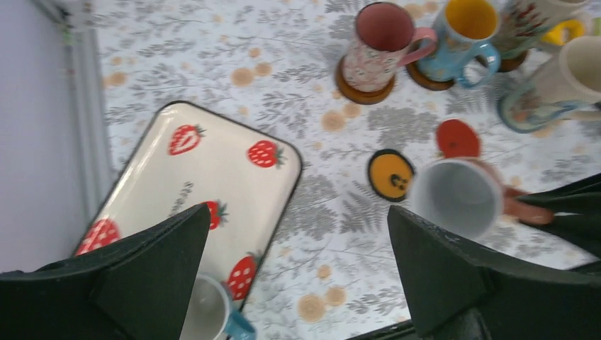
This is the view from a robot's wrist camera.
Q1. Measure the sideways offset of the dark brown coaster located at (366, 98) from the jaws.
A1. 11.4 cm right, approximately.

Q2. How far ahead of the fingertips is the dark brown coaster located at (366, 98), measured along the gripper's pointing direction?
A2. 36.1 cm in the pointing direction.

